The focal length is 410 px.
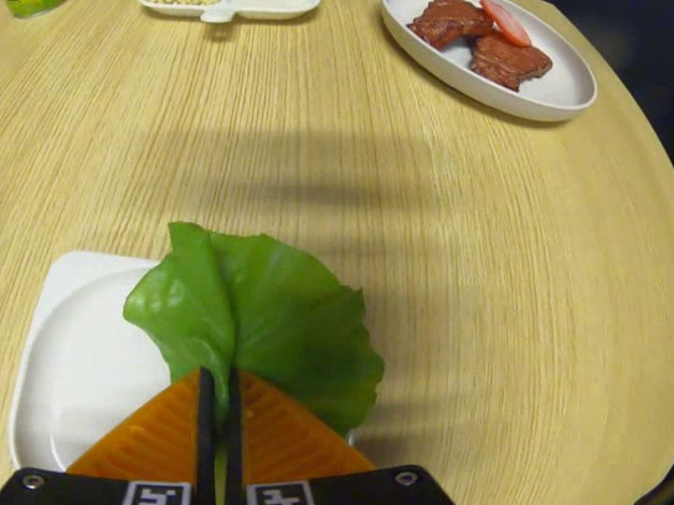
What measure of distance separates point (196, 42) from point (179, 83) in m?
0.06

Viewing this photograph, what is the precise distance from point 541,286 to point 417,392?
0.10 metres

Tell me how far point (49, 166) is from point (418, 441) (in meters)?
0.26

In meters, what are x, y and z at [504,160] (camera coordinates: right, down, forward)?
(0.112, -0.063, 0.243)

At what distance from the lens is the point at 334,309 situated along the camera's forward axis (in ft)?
0.52

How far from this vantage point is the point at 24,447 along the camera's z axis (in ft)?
0.37

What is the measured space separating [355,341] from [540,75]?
0.29 meters

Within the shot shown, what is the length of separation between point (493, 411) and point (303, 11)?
31.9 centimetres

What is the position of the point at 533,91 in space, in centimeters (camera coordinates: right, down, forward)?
(16.9, -13.7, 27.9)

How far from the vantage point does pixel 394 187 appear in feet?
0.71

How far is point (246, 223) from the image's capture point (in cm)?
19.3

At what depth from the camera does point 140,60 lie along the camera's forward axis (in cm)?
23.2

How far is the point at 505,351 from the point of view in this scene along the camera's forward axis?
0.19 meters

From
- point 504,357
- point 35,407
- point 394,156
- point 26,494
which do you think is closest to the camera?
point 26,494

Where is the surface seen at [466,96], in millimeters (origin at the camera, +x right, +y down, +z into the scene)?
(99, -121, 263)

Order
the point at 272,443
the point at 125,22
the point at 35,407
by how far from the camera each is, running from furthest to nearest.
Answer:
the point at 125,22 > the point at 35,407 > the point at 272,443

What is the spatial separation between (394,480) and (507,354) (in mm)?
134

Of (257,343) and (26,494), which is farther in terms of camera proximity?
(257,343)

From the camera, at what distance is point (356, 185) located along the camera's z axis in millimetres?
213

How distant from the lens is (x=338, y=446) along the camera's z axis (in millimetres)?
100

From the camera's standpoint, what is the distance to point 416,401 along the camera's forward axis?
0.17 metres

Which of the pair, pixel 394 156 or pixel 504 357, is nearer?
pixel 504 357

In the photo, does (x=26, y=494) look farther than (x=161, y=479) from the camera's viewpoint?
No
